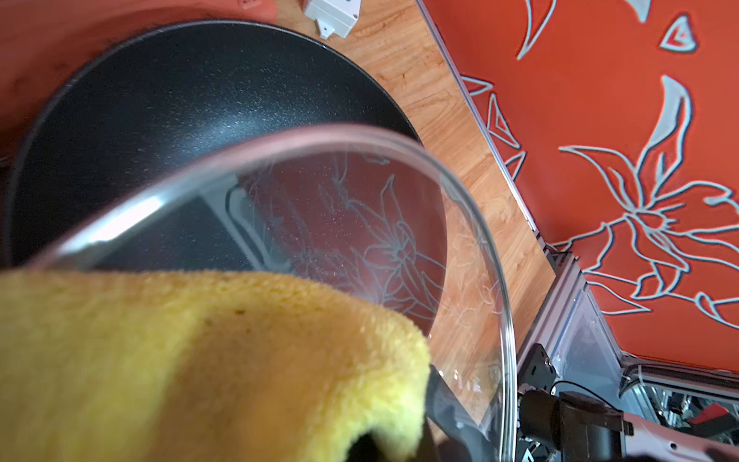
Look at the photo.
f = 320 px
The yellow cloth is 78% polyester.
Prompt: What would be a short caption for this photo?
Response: Glass lid and yellow cloth over a black pan

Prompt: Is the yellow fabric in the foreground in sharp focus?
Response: No, it's blurry

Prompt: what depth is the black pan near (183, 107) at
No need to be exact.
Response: The black pan near (183, 107) sits 10 inches from the camera.

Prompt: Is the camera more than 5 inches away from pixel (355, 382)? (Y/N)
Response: N

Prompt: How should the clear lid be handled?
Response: Grip it firmly and set it down gently, since glass can chip or break.

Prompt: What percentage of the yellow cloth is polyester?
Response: 78%

